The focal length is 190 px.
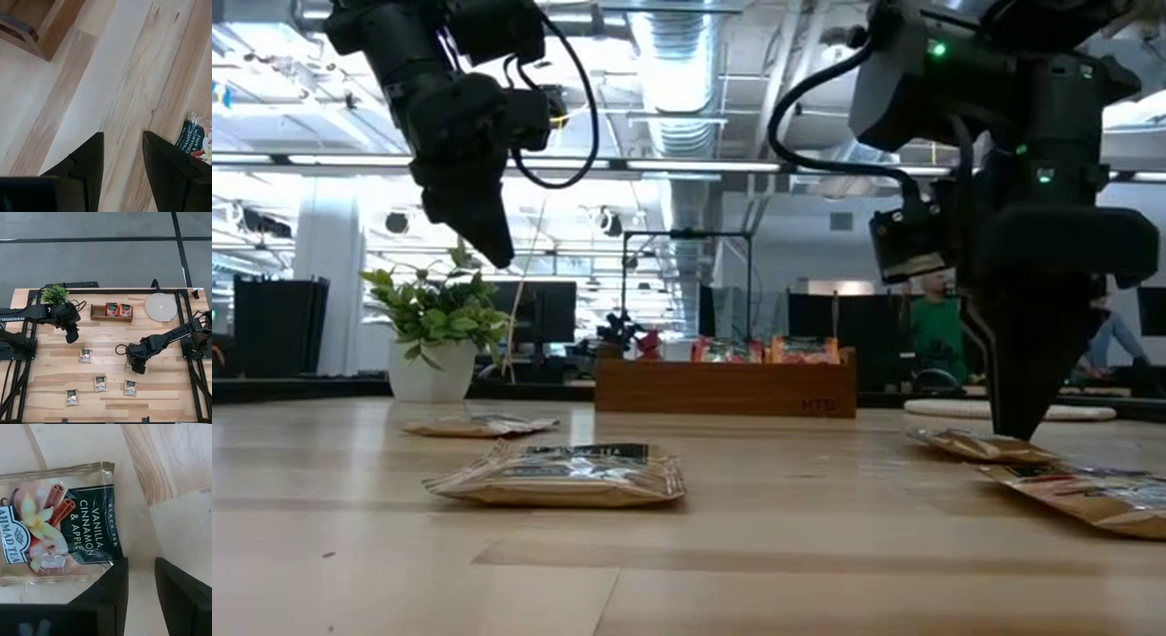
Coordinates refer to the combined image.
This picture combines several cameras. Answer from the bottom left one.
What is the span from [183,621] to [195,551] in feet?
0.157

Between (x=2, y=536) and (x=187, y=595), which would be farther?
(x=2, y=536)

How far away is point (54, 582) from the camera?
11.3cm

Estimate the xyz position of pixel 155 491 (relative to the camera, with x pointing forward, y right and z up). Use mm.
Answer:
(100, 26, 20)

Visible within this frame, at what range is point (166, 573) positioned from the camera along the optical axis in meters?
0.081

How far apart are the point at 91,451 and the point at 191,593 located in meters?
0.082

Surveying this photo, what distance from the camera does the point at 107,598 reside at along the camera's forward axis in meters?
0.062

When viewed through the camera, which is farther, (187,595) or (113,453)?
(113,453)

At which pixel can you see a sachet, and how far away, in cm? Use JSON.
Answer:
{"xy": [46, 530], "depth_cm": 10.6}

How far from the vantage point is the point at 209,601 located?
0.057 metres

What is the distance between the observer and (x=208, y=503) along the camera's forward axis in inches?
3.81

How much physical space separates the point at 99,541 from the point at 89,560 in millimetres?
13

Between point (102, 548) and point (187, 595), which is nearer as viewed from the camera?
point (187, 595)

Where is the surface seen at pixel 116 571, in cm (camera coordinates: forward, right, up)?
(8.5, 0.5, -1.8)

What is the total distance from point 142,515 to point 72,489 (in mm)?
39

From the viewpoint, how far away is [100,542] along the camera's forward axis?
0.104m

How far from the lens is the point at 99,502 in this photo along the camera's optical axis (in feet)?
0.331

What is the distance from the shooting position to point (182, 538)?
0.102 meters
